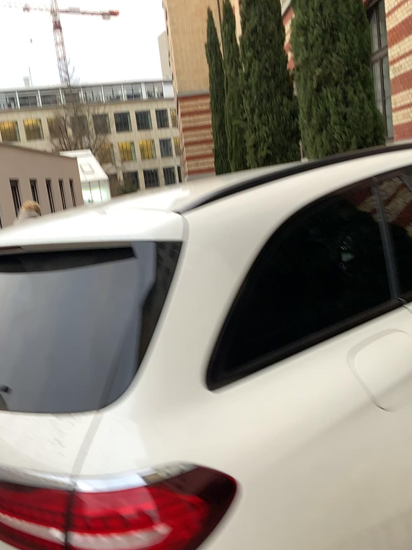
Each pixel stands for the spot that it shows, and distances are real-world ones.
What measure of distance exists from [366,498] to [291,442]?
23 centimetres

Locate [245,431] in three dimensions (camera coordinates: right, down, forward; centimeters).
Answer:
(8, 30, 110)

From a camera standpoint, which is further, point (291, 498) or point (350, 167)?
point (350, 167)

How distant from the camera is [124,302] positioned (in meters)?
1.20

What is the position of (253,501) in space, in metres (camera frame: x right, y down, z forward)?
(0.09, 0.41, 1.05)

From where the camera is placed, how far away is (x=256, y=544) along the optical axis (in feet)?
3.38

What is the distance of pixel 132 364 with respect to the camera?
1.11 meters

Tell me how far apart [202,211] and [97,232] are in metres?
0.25

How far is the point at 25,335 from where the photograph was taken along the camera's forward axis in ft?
4.15

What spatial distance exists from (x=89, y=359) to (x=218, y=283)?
12.8 inches

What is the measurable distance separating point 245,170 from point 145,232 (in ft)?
2.01

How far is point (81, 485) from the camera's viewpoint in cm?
100

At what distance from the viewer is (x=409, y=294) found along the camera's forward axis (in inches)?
63.4

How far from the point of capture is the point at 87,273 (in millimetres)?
1291

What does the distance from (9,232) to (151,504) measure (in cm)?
82

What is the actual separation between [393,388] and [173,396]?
0.56 m

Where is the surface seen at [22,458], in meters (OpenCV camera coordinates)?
(-0.35, 0.35, 1.08)

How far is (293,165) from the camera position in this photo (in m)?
1.69

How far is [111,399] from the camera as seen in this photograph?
108 cm
